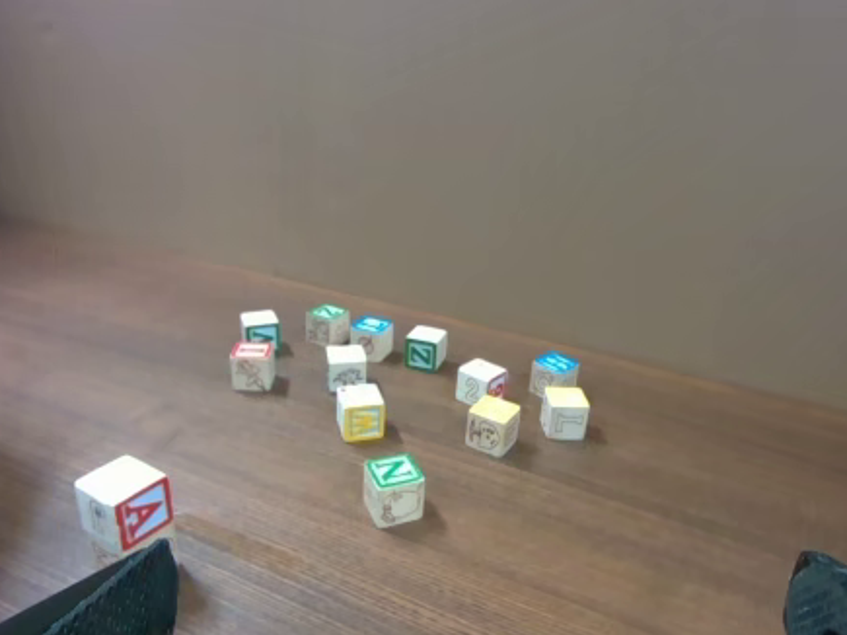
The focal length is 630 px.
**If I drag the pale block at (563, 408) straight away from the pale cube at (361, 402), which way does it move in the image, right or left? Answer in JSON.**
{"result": "right"}

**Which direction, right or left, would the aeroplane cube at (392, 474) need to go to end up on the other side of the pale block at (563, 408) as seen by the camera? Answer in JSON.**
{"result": "right"}

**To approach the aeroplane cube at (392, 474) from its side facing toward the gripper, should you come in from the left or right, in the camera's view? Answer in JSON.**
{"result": "right"}

